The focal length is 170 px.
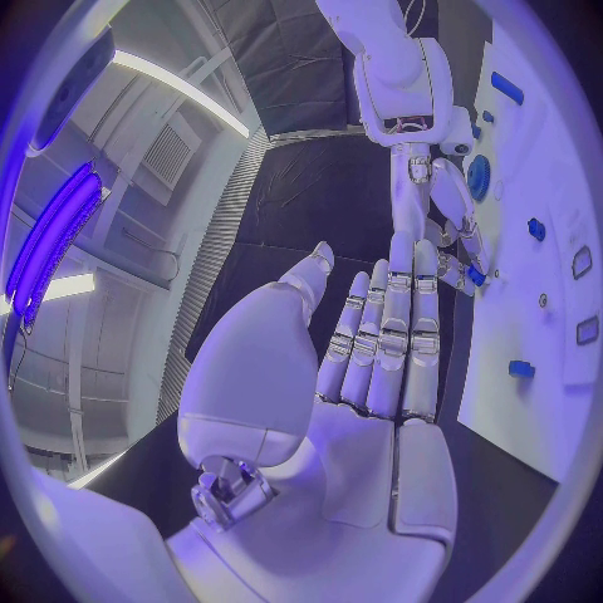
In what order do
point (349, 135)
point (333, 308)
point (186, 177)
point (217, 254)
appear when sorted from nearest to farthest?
point (333, 308) < point (349, 135) < point (217, 254) < point (186, 177)

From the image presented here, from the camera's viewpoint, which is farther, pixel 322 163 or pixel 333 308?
pixel 322 163

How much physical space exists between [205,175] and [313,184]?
134.9cm

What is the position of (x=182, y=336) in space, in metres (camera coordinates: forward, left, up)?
(1.066, 0.901, -0.188)

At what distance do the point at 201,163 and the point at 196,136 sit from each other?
31.2 cm

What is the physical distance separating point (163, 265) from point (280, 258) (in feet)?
4.298

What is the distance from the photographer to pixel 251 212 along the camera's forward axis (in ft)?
3.399

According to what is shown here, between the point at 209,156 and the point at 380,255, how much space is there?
201.5cm

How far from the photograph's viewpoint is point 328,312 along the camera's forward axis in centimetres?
68.4

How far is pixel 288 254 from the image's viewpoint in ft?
2.744

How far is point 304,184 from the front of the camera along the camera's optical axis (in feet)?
2.957

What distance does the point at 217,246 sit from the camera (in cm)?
111.8

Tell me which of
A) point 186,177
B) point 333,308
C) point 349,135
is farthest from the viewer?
point 186,177

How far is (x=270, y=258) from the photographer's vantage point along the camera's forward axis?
878 mm

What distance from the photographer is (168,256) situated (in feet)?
4.263

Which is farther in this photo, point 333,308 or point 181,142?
point 181,142

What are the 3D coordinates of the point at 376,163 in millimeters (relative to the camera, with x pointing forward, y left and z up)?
(749, -390, 608)

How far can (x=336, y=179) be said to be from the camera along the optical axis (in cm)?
82.3

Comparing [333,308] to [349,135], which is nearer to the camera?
[333,308]

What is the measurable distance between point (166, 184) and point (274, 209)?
1379mm

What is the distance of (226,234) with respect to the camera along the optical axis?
43.53 inches

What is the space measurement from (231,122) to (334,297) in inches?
67.55

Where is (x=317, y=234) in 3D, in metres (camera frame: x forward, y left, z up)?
(0.792, -0.064, 0.272)
